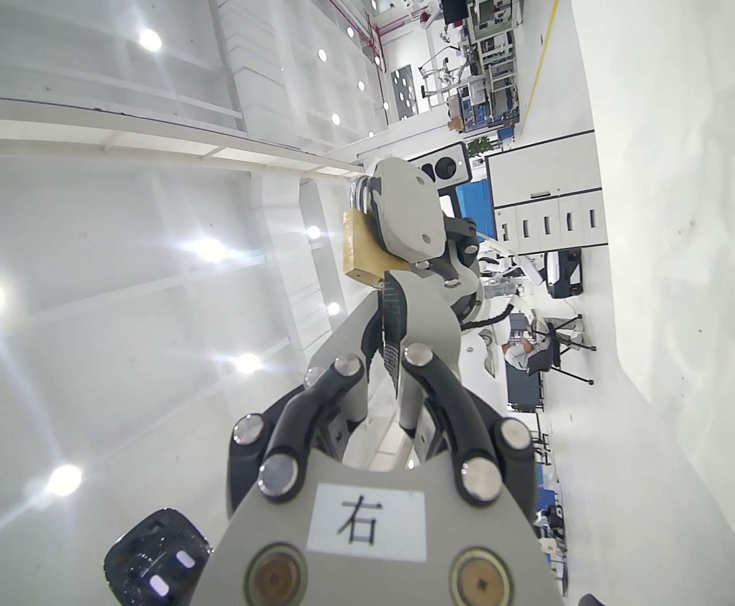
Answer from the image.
Looking at the point at <320, 85> and the point at <630, 122>, what sits nearer the lens is the point at <630, 122>.
The distance from the point at <652, 372> to the point at <600, 113> is 364mm.
In this image, the depth of the point at <533, 159> is roughly 1657mm.
Straight-line distance, the point at <320, 85> to the point at <630, 122>: 6078mm.
Of the point at <582, 176> and the point at <600, 113>, the lower depth value goes to the point at <600, 113>.
The depth of the point at <652, 372> is 349mm.
From the lens, the point at <124, 547> is about 417mm away.
The 3D distance between the point at <124, 547> and the point at <533, 159> comes to 2267mm.
